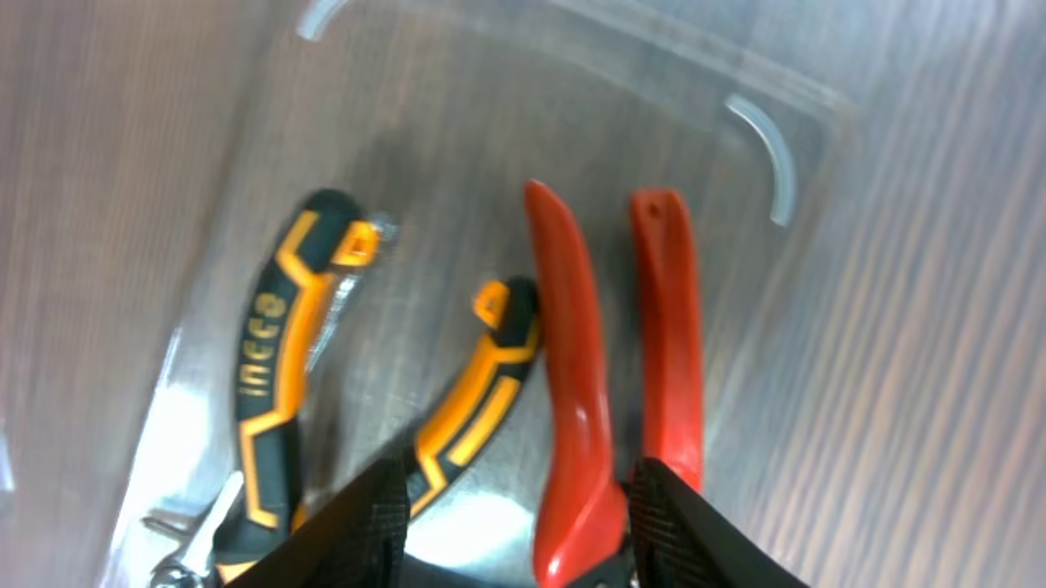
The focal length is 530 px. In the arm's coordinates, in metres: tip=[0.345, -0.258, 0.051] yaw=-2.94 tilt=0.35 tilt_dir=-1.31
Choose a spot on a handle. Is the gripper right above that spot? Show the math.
Handle: at (455, 433)
Where the gripper would land: (523, 409)
Gap right in the image ≈ -0.017 m
Gap up in the image ≈ -0.005 m
Image right, in the arm's axes = (cos(yaw), sin(yaw)) = (cos(-2.94), sin(-2.94)) = (-0.980, -0.200)
Image up, in the arm's axes = (-sin(yaw), cos(yaw)) = (0.200, -0.980)
Move = gap right × image right + gap up × image up = -0.017 × (-0.980, -0.200) + (-0.005) × (0.200, -0.980) = (0.016, 0.008) m
Goal = tip + move = (0.345, -0.258) + (0.016, 0.008) = (0.361, -0.250) m
Length of the move = √(0.016² + 0.008²) = 0.018 m
Lined up (within 0.02 m)? 0.018 < 0.02, so yes
